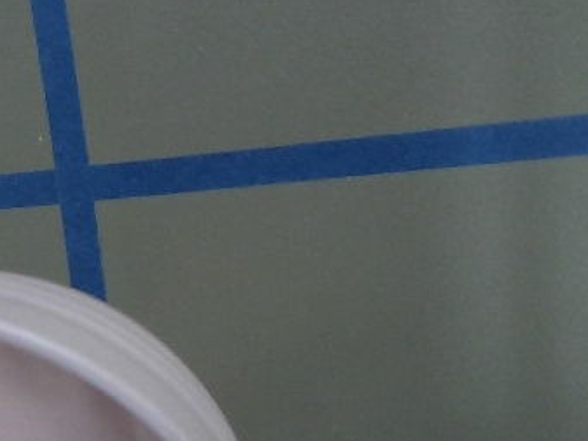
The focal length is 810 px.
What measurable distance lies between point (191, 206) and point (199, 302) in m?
0.03

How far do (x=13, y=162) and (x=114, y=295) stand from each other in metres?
0.05

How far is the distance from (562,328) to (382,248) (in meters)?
0.05

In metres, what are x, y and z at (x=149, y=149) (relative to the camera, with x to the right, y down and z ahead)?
(-0.039, -0.019, 0.213)

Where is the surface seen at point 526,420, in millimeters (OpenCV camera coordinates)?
(58, 51, 220)

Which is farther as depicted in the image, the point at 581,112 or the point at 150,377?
the point at 581,112

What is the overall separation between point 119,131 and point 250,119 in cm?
3.6

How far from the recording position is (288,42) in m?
0.21

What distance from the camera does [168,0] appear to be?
0.21 m

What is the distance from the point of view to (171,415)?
16.4cm

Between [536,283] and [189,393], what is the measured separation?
3.67 inches

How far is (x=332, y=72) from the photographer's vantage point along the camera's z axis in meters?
0.21

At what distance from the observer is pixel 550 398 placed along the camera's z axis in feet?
0.72

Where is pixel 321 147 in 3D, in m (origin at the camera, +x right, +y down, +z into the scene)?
(0.007, -0.019, 0.211)

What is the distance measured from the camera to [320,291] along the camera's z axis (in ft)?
0.71

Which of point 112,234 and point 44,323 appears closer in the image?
point 44,323

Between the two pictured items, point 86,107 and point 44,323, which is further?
point 86,107

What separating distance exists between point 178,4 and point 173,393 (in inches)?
3.90

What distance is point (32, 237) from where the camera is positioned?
22.0 cm

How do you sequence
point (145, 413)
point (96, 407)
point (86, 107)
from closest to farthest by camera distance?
1. point (145, 413)
2. point (96, 407)
3. point (86, 107)

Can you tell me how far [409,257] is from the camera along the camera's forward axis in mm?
215

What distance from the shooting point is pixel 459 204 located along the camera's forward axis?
0.693 ft

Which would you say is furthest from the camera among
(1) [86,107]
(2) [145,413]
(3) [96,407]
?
(1) [86,107]
